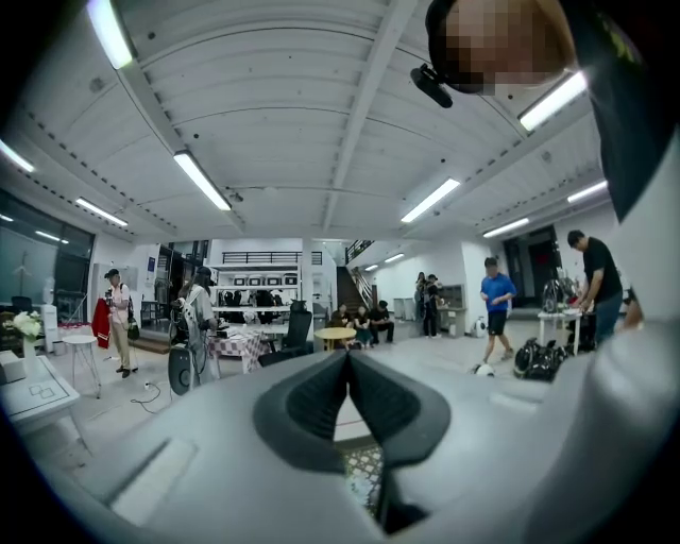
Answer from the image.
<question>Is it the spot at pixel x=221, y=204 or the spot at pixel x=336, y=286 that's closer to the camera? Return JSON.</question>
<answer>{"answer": "spot at pixel x=221, y=204"}</answer>
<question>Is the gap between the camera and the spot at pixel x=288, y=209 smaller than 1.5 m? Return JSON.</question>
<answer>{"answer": false}</answer>
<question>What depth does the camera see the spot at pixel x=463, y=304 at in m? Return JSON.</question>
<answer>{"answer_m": 3.40}</answer>
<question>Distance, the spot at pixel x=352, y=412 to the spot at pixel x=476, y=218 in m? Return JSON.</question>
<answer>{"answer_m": 4.64}</answer>
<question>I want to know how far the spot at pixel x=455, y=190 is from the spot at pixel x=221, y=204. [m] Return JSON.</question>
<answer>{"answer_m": 3.69}</answer>
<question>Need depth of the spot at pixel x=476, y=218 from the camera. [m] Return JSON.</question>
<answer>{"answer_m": 3.20}</answer>
